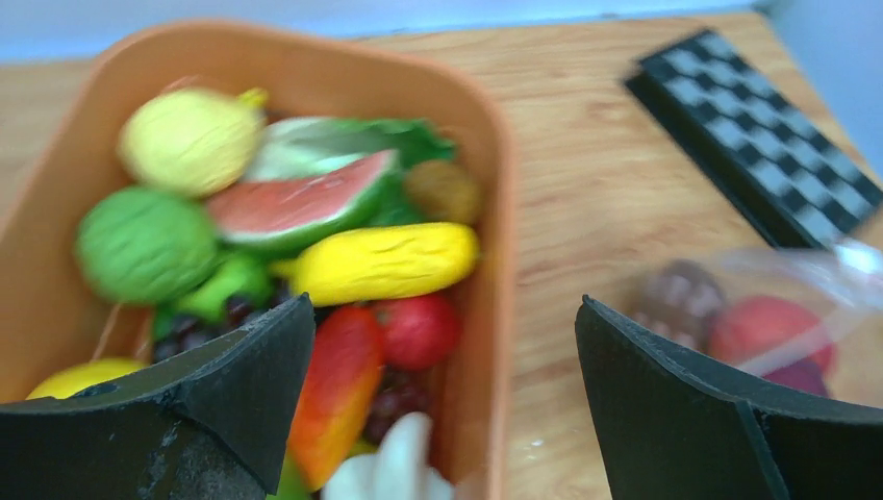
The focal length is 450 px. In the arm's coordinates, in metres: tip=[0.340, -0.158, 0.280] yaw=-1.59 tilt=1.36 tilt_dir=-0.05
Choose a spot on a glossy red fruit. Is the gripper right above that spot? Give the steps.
Glossy red fruit: at (421, 323)
Spot straight below the gripper: (408, 399)
Offset right in the image ~ 0.005 m
Offset up in the image ~ 0.047 m
Image right, in the arm's axes = (cos(yaw), sin(yaw)) = (cos(-1.59), sin(-1.59)) = (-0.019, -1.000)
Image up, in the arm's axes = (-sin(yaw), cos(yaw)) = (1.000, -0.019)
Move = offset right * image right + offset up * image up = 0.005 * (-0.019, -1.000) + 0.047 * (1.000, -0.019) = (0.047, -0.006) m
New position = tip + move = (0.340, -0.158) + (0.047, -0.006) = (0.387, -0.164) m
Length of the move = sqrt(0.047**2 + (-0.006)**2) = 0.047 m
Lined up (within 0.02 m)? 0.047 >= 0.02, so no
